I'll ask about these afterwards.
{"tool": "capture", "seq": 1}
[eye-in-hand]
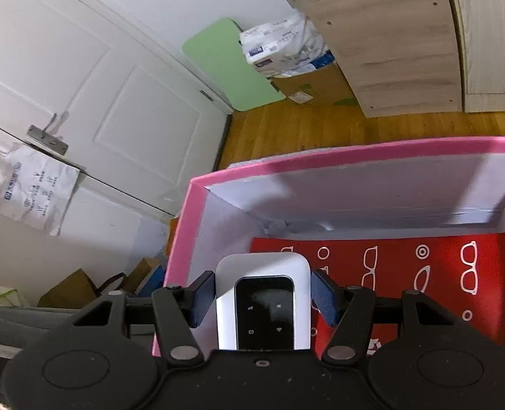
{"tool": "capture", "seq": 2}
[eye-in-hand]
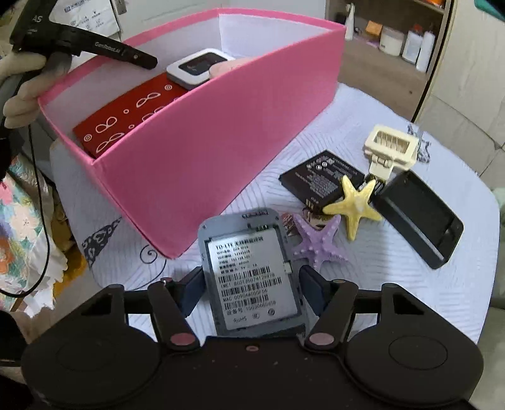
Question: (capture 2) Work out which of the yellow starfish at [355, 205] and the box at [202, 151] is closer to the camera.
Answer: box

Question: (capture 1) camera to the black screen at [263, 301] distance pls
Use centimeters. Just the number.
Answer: 12.4

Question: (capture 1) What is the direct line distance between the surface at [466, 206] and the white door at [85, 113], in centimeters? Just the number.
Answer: 126.8

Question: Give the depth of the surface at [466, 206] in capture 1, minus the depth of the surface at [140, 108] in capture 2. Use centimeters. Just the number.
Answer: -10.8

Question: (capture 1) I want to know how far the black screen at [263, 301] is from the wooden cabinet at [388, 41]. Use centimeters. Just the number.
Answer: 91.8

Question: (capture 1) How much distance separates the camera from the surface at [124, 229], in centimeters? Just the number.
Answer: 110.4

